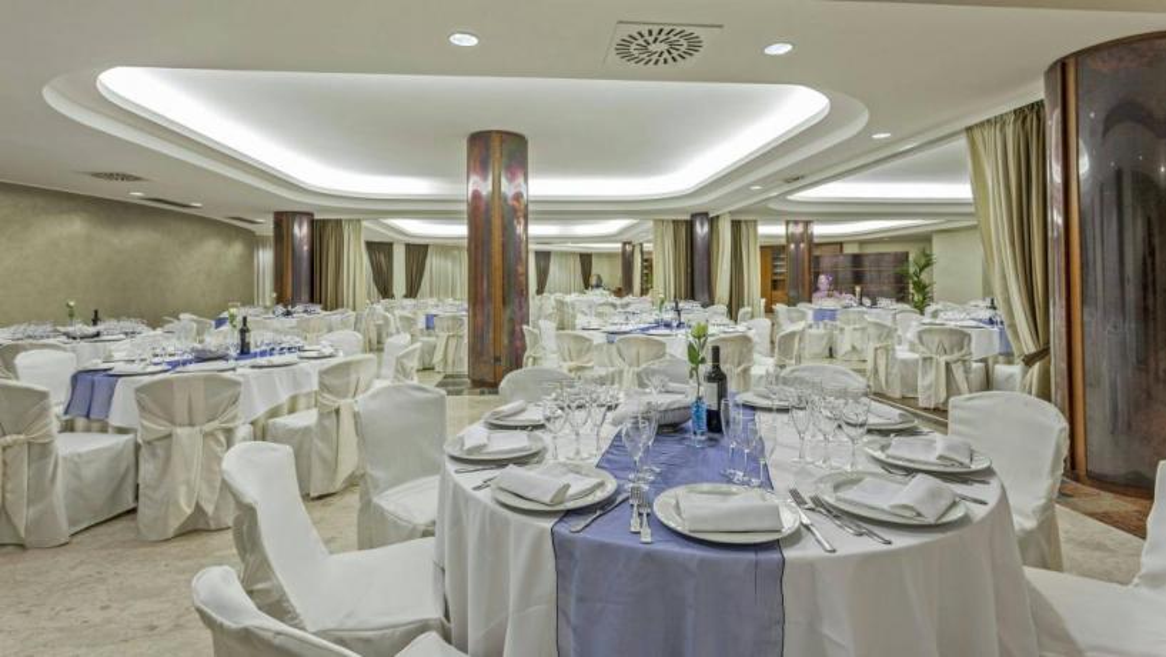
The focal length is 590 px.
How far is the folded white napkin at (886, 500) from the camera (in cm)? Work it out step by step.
Endpoints: (836, 491), (952, 508)
Actual size ~ 26.7 cm
Size in the image = sqrt((952 - 836)**2 + (508 - 491)**2) = 117 px
Depth = focal length * actual size / size in the image = 590 * 26.7 / 117 = 134.6 cm
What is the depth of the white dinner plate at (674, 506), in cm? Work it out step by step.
Endpoints: (654, 514), (799, 514)
Actual size ~ 32.1 cm
Size in the image = 799 - 654 = 145 px
Depth = focal length * actual size / size in the image = 590 * 32.1 / 145 = 130.6 cm
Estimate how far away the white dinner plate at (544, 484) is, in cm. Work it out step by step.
Endpoints: (489, 487), (617, 487)
Actual size ~ 31.1 cm
Size in the image = 617 - 489 = 128 px
Depth = focal length * actual size / size in the image = 590 * 31.1 / 128 = 143.4 cm
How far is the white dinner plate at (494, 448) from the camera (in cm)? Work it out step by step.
Endpoints: (445, 448), (545, 445)
Actual size ~ 31.2 cm
Size in the image = sqrt((545 - 445)**2 + (448 - 445)**2) = 100 px
Depth = focal length * actual size / size in the image = 590 * 31.2 / 100 = 184.1 cm
